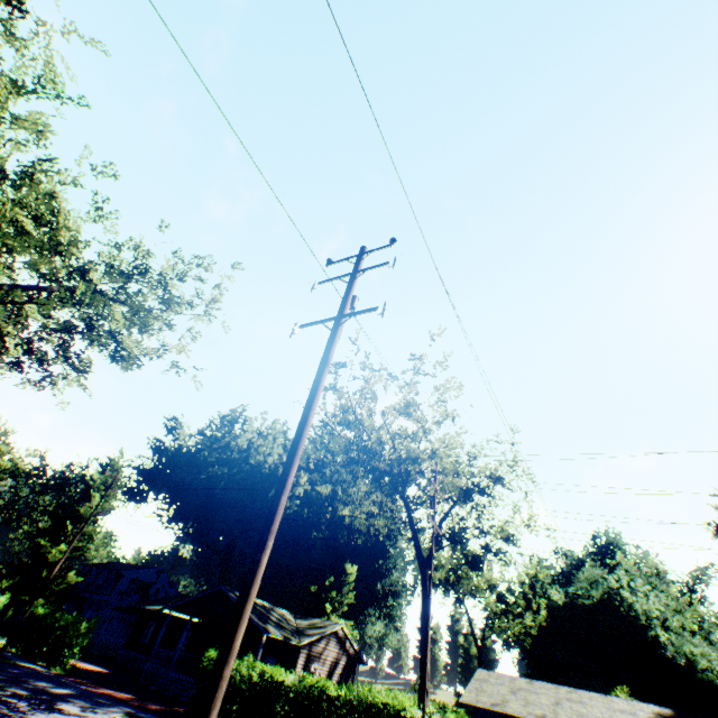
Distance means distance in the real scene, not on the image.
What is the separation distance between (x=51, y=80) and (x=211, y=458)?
158ft

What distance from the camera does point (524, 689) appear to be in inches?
1006

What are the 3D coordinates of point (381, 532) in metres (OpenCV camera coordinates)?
(3.52, 26.49, 54.88)

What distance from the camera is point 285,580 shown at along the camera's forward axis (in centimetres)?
5369

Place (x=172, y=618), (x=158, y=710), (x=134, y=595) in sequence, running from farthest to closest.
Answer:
(x=134, y=595), (x=172, y=618), (x=158, y=710)

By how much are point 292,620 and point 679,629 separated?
47.8m

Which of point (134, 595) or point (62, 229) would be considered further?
point (134, 595)

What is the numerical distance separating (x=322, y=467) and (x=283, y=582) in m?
17.2

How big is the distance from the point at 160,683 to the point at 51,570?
21281 millimetres

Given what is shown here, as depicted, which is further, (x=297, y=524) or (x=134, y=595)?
(x=134, y=595)

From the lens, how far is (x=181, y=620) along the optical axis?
34.2 m

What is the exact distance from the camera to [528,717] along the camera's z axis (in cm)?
2183

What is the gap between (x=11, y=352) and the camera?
39.7 ft

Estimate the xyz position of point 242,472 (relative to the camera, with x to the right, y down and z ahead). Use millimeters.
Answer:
(-17880, 17535, 55281)

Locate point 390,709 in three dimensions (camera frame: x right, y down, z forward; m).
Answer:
(1.31, 14.37, 14.71)

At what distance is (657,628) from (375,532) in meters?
34.9

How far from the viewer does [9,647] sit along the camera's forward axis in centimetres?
2673

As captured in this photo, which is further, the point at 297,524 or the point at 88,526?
the point at 297,524

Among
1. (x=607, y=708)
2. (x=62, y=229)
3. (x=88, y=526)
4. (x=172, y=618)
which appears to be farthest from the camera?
(x=88, y=526)

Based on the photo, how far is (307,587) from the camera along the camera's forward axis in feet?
165

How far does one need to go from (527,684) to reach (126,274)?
38.2 m

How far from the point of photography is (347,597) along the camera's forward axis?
50750 mm

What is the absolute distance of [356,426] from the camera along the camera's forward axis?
3572 centimetres
